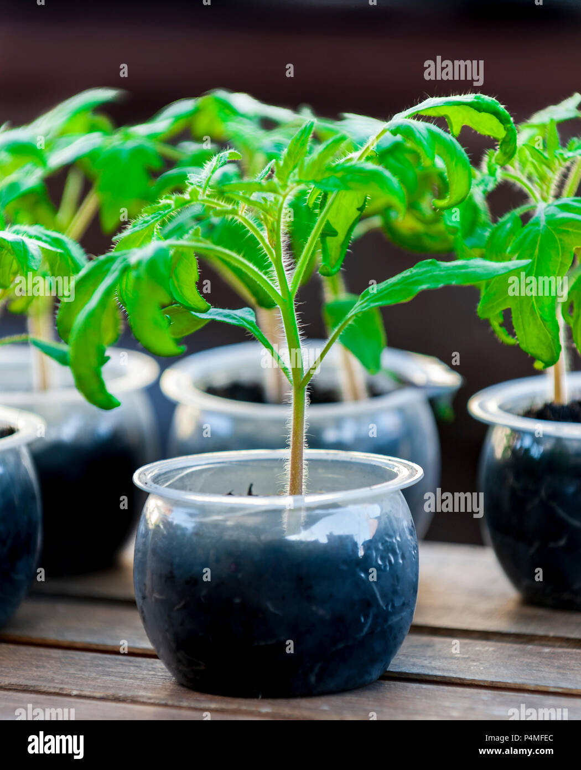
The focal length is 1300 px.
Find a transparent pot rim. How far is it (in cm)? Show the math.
Location: (238, 358)
Edges: (159, 383), (459, 381)
Size in the image = sqrt((459 - 159)**2 + (383 - 381)**2) = 300 px
True size ~ 11.2 cm
Distance = focal length * true size / size in the image = 1300 * 11.2 / 300 = 48.5 cm
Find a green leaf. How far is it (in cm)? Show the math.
Location: (430, 280)
Edges: (348, 314), (527, 260)
Size in the image = sqrt((527 - 348)**2 + (314 - 260)**2) = 187 px
True size ~ 4.9 cm
Distance = focal length * true size / size in the image = 1300 * 4.9 / 187 = 34.1 cm
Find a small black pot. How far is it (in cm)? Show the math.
Location: (277, 570)
Edges: (136, 573), (415, 568)
Size in the image = sqrt((415 - 136)**2 + (573 - 568)**2) = 279 px
True size ~ 7.7 cm
Distance = focal length * true size / size in the image = 1300 * 7.7 / 279 = 35.9 cm
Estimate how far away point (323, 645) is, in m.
0.35
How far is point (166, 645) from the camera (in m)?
0.36
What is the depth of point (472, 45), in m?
0.61
